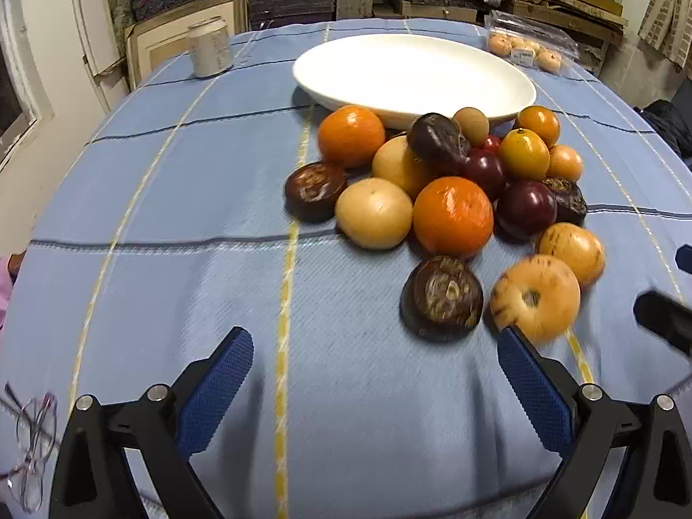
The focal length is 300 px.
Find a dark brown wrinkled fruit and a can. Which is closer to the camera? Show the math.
Dark brown wrinkled fruit: at (442, 302), depth ≈ 13.7 cm
Can: at (208, 39), depth ≈ 30.9 cm
Depths: 13.7 < 30.9
Closer to the camera: dark brown wrinkled fruit
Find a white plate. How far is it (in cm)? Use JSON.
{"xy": [403, 77], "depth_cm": 31.8}
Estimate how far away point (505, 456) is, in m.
0.109
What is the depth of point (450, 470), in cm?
10.7
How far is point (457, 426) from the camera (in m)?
0.120
